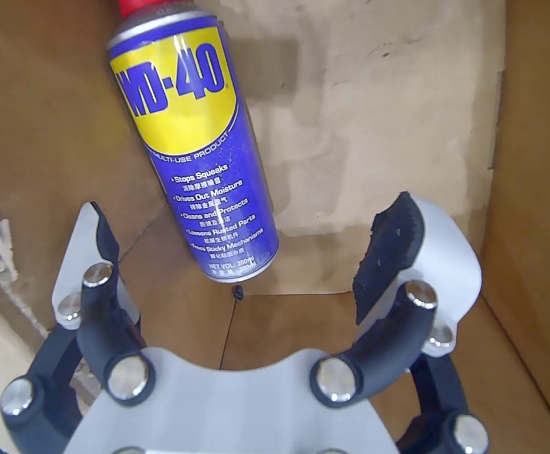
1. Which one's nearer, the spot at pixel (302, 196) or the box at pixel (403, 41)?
The box at pixel (403, 41) is closer.
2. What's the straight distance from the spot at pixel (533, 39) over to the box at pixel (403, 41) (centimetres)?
Around 6.3 centimetres.
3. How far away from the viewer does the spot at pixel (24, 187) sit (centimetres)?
8.8 centimetres or so.
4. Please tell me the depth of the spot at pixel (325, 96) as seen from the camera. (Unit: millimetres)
Roughly 175 millimetres from the viewpoint.
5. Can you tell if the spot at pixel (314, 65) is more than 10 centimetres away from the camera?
yes
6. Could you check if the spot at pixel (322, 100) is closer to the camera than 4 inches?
no
